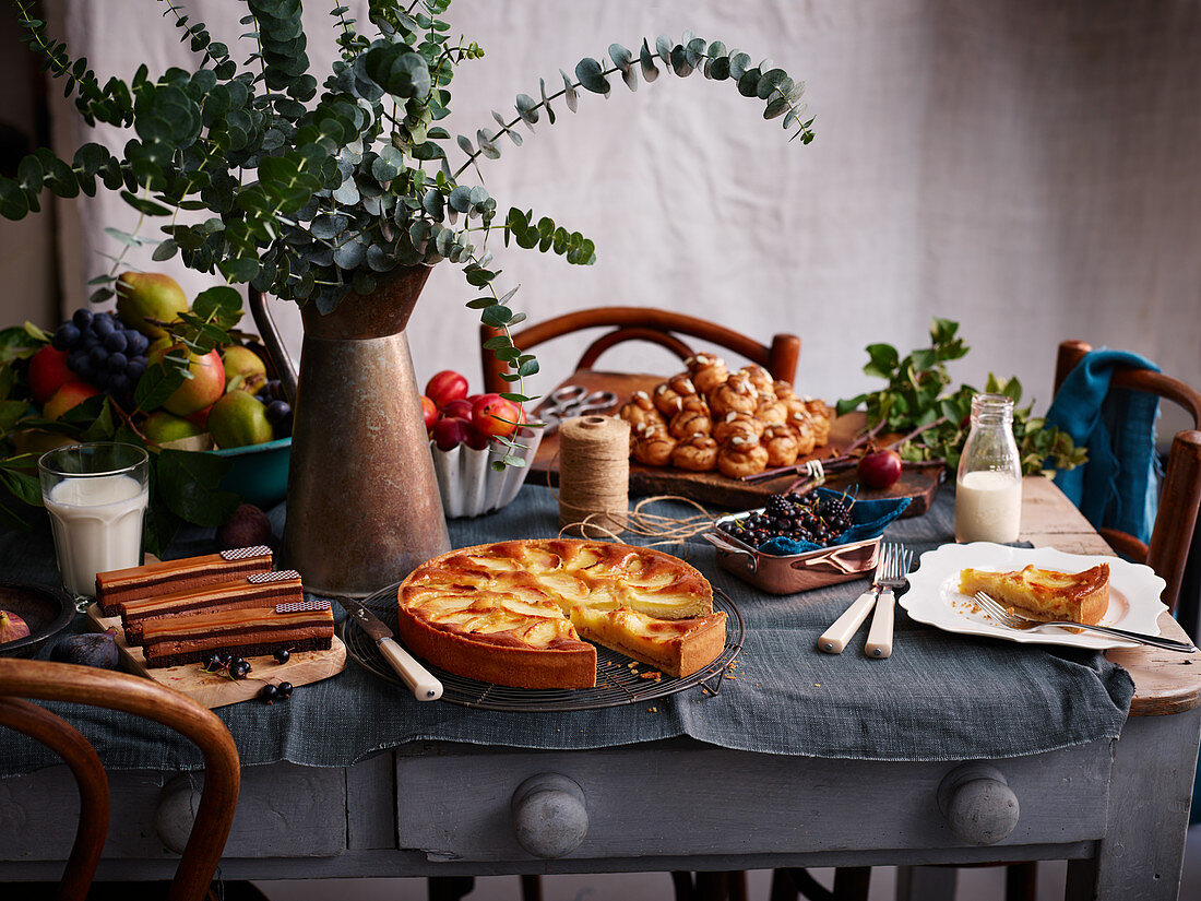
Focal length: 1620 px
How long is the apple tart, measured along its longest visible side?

Somewhere around 0.8 feet.

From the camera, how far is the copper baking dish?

Roughly 4.3 feet from the viewpoint.

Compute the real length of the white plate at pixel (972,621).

0.7 feet end to end.

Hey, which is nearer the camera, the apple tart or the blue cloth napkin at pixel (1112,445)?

Going with the apple tart.

